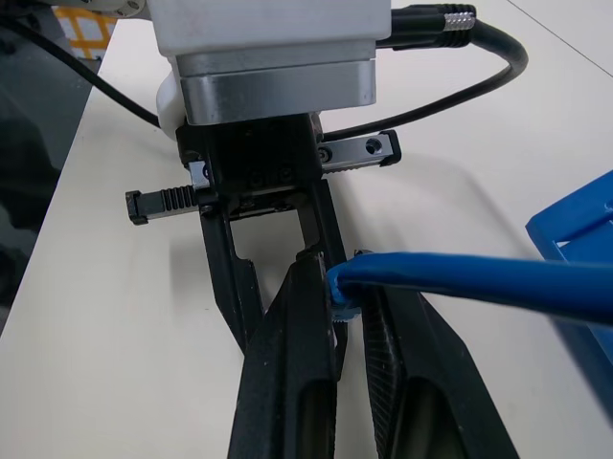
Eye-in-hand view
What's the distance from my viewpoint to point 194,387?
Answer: 0.144 metres
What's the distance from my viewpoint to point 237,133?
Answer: 0.120 metres
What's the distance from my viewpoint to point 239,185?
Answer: 0.121 metres
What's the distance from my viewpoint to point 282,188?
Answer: 0.126 metres
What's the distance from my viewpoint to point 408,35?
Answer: 0.097 metres
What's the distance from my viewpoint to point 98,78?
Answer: 0.215 metres
